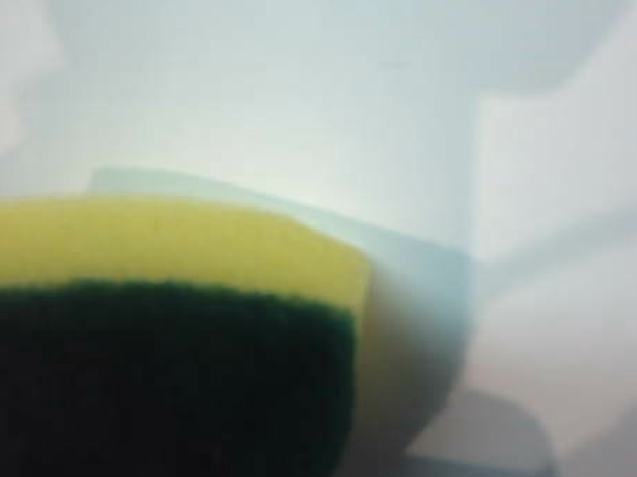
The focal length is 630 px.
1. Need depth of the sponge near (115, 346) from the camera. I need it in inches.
4.0 in
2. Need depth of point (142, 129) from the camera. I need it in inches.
3.6 in
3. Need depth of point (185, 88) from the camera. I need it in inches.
3.5 in
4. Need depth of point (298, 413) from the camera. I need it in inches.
3.8 in
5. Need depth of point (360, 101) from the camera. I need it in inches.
3.1 in
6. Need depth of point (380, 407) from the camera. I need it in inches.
3.5 in
